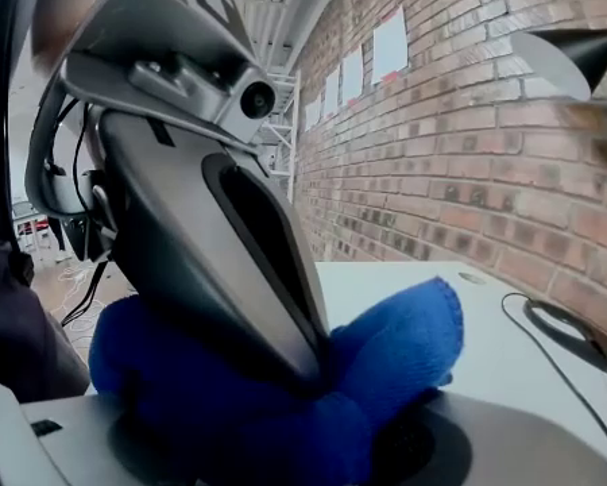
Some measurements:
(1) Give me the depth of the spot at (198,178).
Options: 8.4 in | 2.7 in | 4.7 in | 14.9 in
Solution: 2.7 in
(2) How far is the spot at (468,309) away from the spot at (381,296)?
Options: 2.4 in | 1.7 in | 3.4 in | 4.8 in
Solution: 4.8 in
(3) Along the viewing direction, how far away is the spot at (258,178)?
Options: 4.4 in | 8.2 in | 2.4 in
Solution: 4.4 in
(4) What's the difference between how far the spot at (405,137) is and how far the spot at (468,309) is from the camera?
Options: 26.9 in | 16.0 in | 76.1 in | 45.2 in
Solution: 16.0 in
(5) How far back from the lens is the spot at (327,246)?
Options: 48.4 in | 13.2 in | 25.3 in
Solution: 48.4 in
